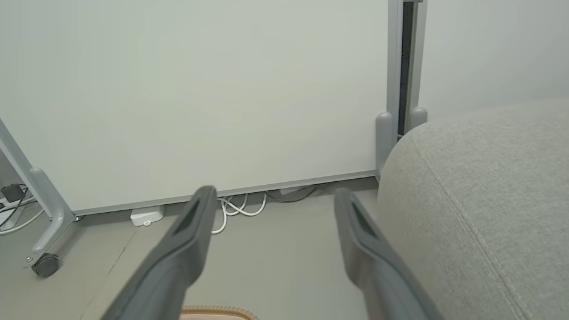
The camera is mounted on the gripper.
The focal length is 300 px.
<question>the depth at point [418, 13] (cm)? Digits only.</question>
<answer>61.2</answer>
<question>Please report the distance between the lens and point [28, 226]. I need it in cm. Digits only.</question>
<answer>97.9</answer>
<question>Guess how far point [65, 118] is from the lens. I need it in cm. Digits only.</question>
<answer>71.7</answer>
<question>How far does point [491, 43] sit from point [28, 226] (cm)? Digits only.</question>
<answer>147.0</answer>
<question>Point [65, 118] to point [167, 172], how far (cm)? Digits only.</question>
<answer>27.5</answer>
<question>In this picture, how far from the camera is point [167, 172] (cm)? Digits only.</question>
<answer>80.1</answer>
